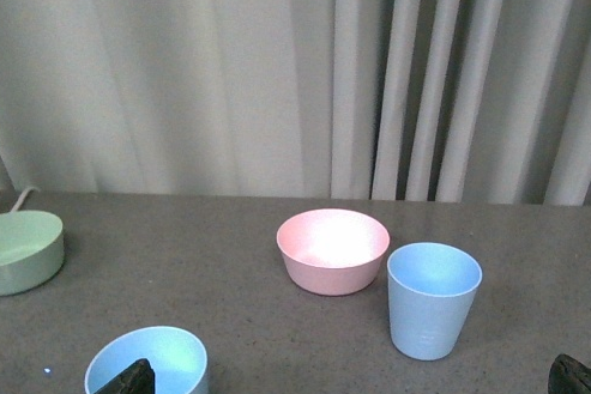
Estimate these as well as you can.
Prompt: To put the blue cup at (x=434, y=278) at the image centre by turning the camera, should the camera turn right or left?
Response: right

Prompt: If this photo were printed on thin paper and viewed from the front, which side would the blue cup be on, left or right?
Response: right

